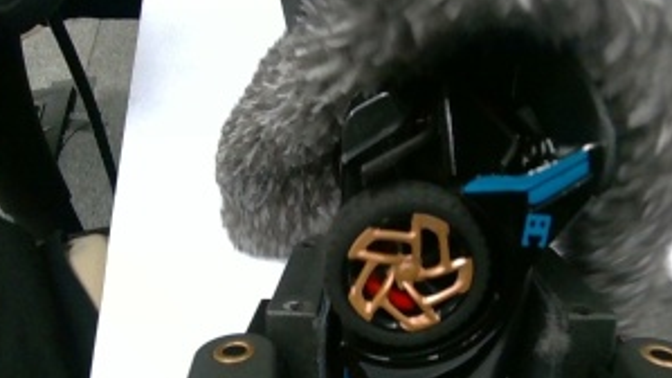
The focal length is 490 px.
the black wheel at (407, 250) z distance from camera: 7 centimetres
